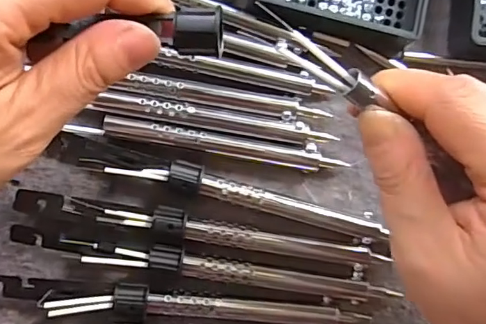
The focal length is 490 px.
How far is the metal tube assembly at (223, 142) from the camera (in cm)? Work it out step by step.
Edge pixels: (70, 122), (348, 165)
Real size ~ 14.6 cm
Size in pixels = sqrt((348 - 70)**2 + (165 - 122)**2) = 281 px
Distance = focal length * real size / size in pixels = 490 * 14.6 / 281 = 25.5 cm
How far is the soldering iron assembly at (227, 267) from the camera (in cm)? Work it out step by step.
Edge pixels: (11, 238), (401, 297)
Real size ~ 19.8 cm
Size in pixels = sqrt((401 - 11)**2 + (297 - 238)**2) = 394 px
Distance = focal length * real size / size in pixels = 490 * 19.8 / 394 = 24.6 cm
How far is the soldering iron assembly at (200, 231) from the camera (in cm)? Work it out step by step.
Edge pixels: (14, 199), (386, 261)
Real size ~ 19.0 cm
Size in pixels = sqrt((386 - 14)**2 + (261 - 199)**2) = 377 px
Distance = focal length * real size / size in pixels = 490 * 19.0 / 377 = 24.7 cm
